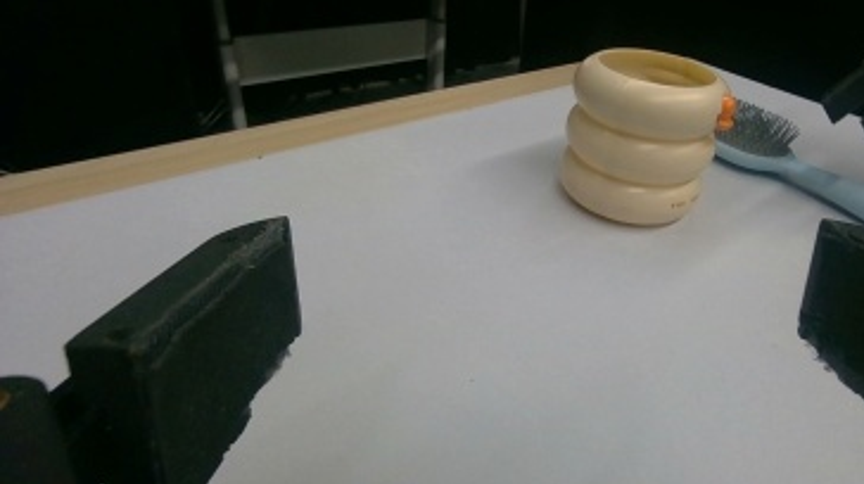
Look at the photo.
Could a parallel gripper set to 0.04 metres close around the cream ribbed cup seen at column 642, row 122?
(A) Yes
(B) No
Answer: (B) No
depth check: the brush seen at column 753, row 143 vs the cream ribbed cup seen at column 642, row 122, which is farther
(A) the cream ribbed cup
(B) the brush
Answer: (B) the brush
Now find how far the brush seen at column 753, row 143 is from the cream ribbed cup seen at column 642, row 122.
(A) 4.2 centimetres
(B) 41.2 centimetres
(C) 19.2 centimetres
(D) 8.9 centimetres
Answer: (C) 19.2 centimetres
